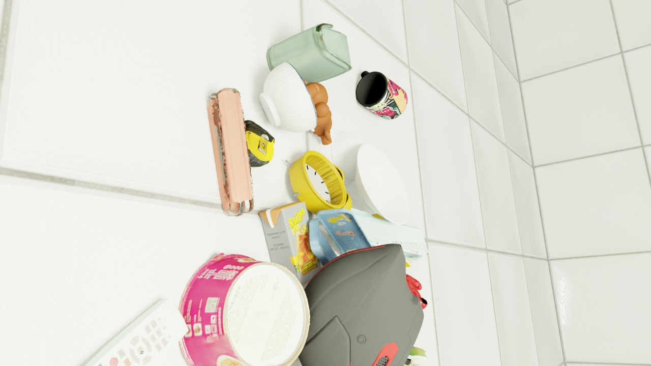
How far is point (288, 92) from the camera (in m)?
0.73
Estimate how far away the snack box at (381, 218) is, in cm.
100.5
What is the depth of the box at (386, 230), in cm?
90.6
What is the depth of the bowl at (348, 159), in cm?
96.5
